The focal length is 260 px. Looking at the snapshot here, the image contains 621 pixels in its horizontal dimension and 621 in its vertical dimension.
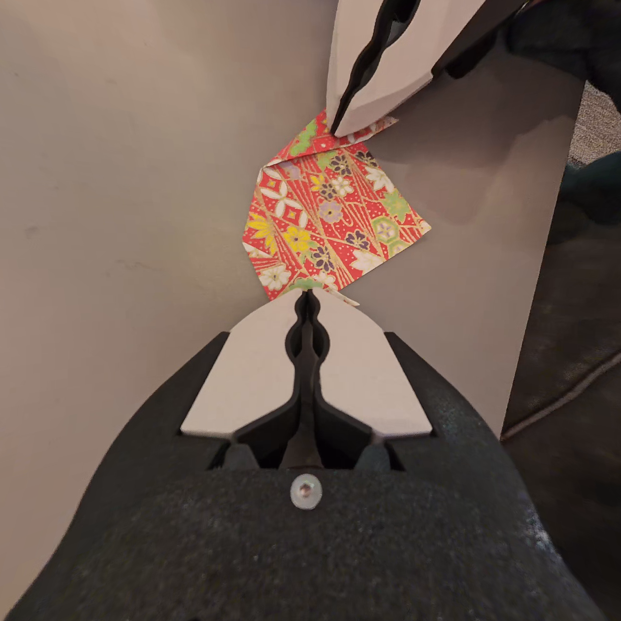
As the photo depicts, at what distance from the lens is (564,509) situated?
0.516 feet

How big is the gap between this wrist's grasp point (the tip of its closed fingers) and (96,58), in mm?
191

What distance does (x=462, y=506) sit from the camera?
47mm

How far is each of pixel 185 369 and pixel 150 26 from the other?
0.223 metres

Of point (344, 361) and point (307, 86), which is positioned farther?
point (307, 86)

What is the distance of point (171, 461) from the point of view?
0.057 metres

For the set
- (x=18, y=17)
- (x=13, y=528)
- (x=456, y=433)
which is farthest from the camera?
(x=18, y=17)

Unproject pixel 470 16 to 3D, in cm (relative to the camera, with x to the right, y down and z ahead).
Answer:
(7.0, -12.8, 11.3)

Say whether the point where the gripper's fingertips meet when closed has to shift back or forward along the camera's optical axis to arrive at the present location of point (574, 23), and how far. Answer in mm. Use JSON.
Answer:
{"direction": "forward", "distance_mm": 24}

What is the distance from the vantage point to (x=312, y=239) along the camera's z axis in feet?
0.503

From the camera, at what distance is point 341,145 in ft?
0.540

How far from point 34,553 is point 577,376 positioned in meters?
0.303

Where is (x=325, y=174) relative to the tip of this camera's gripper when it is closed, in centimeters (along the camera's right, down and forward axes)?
(1.1, -7.4, 1.8)

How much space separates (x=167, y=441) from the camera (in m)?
0.061

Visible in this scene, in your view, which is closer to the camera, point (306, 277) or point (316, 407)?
point (316, 407)

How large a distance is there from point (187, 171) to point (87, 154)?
54 mm

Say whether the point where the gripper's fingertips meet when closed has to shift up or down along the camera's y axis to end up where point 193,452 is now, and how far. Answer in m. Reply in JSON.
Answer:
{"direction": "down", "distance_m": 0.042}

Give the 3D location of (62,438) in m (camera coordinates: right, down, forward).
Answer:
(-0.117, 0.060, 0.123)

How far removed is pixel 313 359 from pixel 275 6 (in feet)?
0.778

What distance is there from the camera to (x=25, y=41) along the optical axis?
153 mm

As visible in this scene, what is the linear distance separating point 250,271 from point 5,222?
0.128 m

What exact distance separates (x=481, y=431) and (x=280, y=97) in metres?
0.204

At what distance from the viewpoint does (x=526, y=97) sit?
18.8 cm

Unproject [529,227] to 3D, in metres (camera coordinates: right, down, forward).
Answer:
(0.143, -0.054, 0.170)

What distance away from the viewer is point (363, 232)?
0.157m

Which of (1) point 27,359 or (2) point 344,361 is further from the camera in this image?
(1) point 27,359

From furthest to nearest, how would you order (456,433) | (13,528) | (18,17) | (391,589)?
(18,17), (13,528), (456,433), (391,589)
